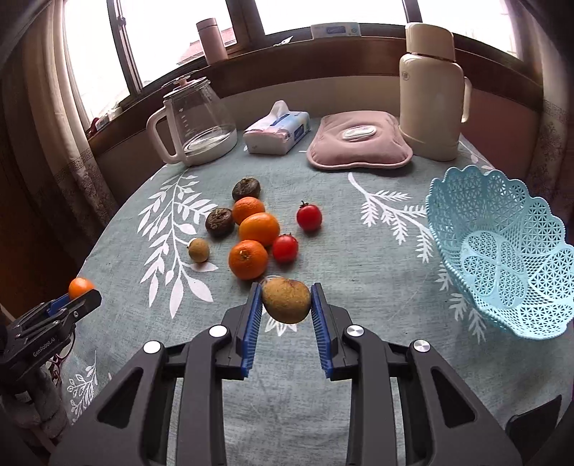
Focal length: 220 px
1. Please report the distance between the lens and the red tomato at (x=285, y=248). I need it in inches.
Maybe 8.5 in.
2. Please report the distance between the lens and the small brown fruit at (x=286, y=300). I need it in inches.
Maybe 4.2 in.
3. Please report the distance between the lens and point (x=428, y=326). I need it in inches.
Maybe 5.7 in.
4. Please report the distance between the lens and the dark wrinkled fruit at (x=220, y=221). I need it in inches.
Maybe 10.6 in.
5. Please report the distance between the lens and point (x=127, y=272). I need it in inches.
Maybe 10.4 in.
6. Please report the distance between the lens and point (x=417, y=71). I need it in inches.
Maybe 8.9 in.
